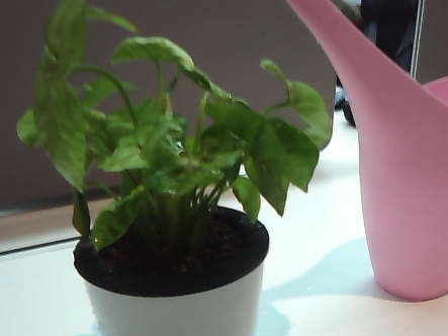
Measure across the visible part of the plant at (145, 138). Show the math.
Physical span ≈ 14.2 cm
Edges: (36, 93), (285, 197)
Span in pixels = √((285 − 36)² + (197 − 93)²) = 270 px
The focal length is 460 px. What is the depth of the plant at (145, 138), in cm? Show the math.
Distance from the camera = focal length × physical span / span in pixels = 460 × 14.2 / 270 = 24.2 cm
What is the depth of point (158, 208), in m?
0.299
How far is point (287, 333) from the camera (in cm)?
42.3
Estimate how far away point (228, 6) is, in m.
0.716
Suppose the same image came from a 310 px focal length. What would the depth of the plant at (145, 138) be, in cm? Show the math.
Distance from the camera = focal length × physical span / span in pixels = 310 × 14.2 / 270 = 16.3 cm
